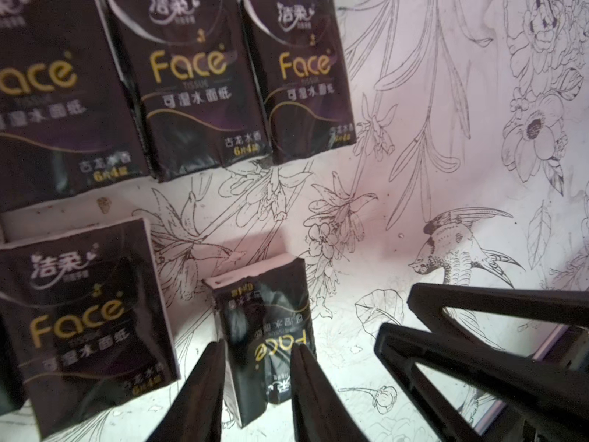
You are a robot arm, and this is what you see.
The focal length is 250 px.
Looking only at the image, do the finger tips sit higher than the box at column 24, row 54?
No

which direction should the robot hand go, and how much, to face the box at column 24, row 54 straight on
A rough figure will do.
Left by 7 cm / up by 10 cm

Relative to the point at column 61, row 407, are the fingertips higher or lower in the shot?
Higher

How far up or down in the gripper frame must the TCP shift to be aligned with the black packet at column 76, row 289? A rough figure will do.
Up by 3 cm

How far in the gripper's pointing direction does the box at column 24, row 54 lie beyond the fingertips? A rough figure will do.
Approximately 2 cm

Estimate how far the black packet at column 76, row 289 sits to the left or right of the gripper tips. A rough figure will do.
Left by 6 cm

